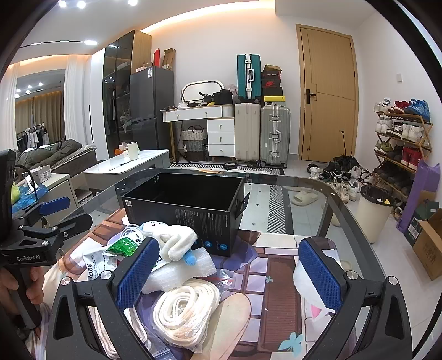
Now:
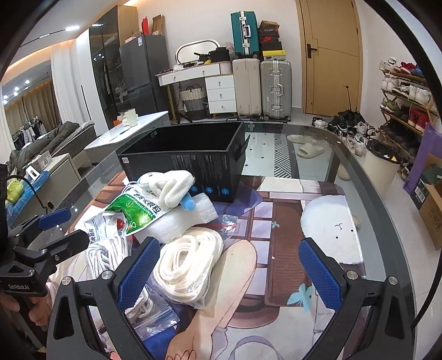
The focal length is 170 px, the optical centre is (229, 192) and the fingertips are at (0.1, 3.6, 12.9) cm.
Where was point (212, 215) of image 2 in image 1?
[210, 270]
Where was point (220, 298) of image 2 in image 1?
[215, 344]
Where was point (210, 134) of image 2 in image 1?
[213, 190]
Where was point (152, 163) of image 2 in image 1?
[154, 211]
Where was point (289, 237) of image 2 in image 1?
[281, 292]
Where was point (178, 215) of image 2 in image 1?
[179, 267]
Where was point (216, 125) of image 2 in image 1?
[218, 180]
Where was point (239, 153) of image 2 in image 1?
[239, 210]
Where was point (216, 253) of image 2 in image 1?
[213, 305]
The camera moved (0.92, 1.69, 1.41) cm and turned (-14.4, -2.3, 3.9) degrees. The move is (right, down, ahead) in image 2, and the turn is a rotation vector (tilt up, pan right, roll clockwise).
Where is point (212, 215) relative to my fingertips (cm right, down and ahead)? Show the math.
Match in image 1: (210, 270)
Lens distortion: too large to triangulate
Depth by eye ≈ 17.0 cm
Right of the camera = (x − centre x) × depth ÷ focal length = (212 − 229) × 17.0 ÷ 170 = -1.7 cm
Down from the camera = (y − centre y) × depth ÷ focal length = (215 − 192) × 17.0 ÷ 170 = 2.3 cm
From the fingertips = (right, down, depth) − fingertips = (-1.7, 2.3, 17.0) − (0.1, 3.6, 12.9) = (-1.8, -1.3, 4.1) cm
Between the fingers? no
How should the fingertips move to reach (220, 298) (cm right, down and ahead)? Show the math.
Match in image 1: (215, 344)
Lens distortion: too large to triangulate
Depth by eye ≈ 12.8 cm
Right of the camera ≈ -0.8 cm
Down from the camera ≈ 9.4 cm
From the fingertips = (right, down, depth) − fingertips = (-0.8, 9.4, 12.8) − (0.1, 3.6, 12.9) = (-0.9, 5.8, -0.1) cm
Between the fingers? no
